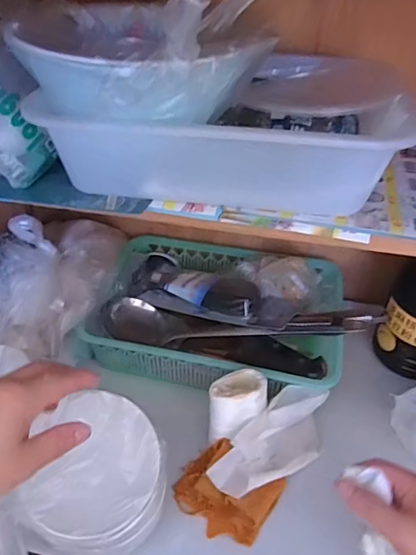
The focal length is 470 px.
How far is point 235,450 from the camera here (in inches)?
18.97

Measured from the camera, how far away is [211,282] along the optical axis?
25.93 inches

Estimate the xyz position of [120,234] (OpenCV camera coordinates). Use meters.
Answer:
(-0.141, -0.069, 0.740)

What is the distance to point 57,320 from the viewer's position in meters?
0.552

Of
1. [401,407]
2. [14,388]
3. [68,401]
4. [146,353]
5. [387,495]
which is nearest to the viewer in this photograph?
[14,388]

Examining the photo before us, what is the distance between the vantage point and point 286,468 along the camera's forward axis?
1.628 ft

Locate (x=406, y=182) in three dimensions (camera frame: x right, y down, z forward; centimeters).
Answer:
(19.4, -9.3, 47.0)

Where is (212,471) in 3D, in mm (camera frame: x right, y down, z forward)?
(4, 199, 476)

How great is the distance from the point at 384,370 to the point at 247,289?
212mm

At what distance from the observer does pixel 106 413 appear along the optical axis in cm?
42.1

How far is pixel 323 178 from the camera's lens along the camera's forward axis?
38.9 cm

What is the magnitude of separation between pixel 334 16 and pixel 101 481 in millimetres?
539

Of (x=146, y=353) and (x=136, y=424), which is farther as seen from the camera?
(x=146, y=353)

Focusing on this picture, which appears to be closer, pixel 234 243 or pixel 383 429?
pixel 383 429

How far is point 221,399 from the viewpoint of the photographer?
1.586 ft

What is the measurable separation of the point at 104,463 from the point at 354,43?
1.709ft

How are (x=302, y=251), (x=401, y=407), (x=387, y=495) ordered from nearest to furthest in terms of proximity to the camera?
(x=387, y=495)
(x=401, y=407)
(x=302, y=251)

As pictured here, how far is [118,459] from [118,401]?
0.051 meters

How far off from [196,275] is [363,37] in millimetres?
351

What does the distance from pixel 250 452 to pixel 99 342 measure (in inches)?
9.10

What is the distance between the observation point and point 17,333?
0.564m

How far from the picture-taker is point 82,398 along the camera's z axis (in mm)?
418

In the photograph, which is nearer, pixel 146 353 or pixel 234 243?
pixel 146 353
